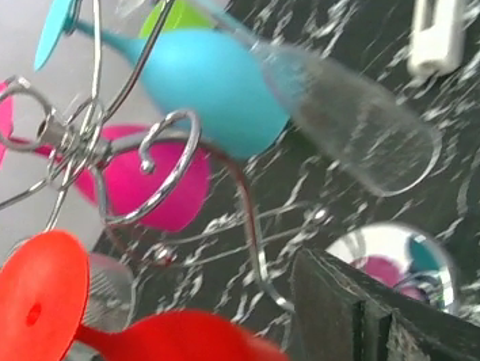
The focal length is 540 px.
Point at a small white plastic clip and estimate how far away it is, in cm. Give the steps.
Pixel: (438, 27)
Edge pixels: (412, 21), (463, 27)
Apparent size = √((463 − 412)² + (27 − 21)²) = 51 px
Actual size ≈ 4.6 cm
Depth = focal length × actual size ÷ apparent size = 540 × 4.6 ÷ 51 = 48.7 cm
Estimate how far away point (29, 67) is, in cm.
79.5
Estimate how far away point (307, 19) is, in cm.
70.3
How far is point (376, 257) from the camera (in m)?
0.462
